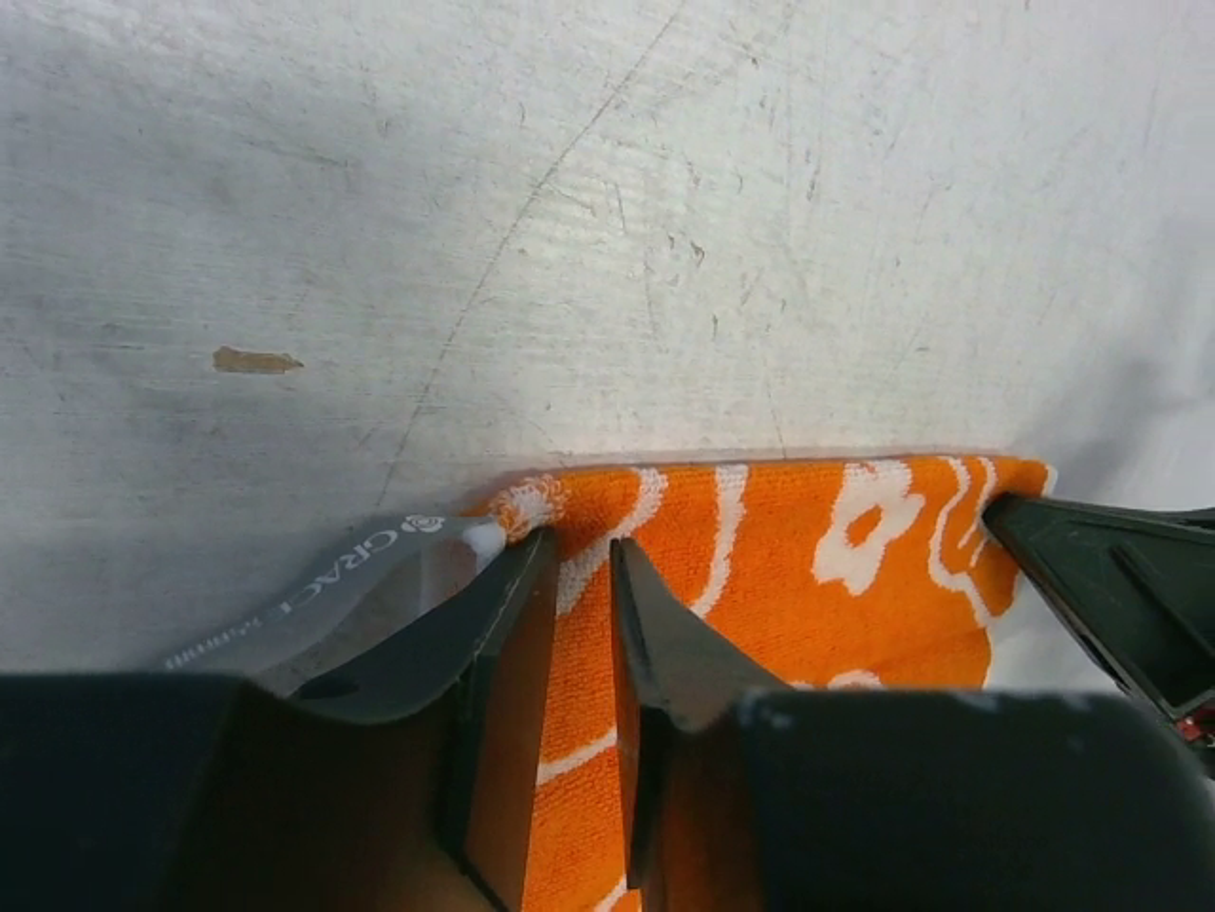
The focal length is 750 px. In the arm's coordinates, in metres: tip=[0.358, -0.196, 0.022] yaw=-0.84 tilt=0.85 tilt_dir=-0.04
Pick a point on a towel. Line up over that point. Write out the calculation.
Towel: pixel (855, 574)
Spot straight below the gripper: (575, 548)
Error right in the picture ≈ 0.106 m
Error up in the picture ≈ -0.039 m
Picture right, in the arm's axes = (cos(yaw), sin(yaw)) = (cos(-0.84), sin(-0.84)) = (0.667, -0.745)
Picture up, in the arm's axes = (-sin(yaw), cos(yaw)) = (0.745, 0.667)
Move = error right × picture right + error up × picture up = 0.106 × (0.667, -0.745) + (-0.039) × (0.745, 0.667) = (0.042, -0.105) m
Target = tip + move = (0.358, -0.196) + (0.042, -0.105) = (0.400, -0.301) m
Length of the move = √(0.042² + (-0.105)²) = 0.113 m
Lined up before moving (within 0.02 m)? 0.113 ≥ 0.02, so no
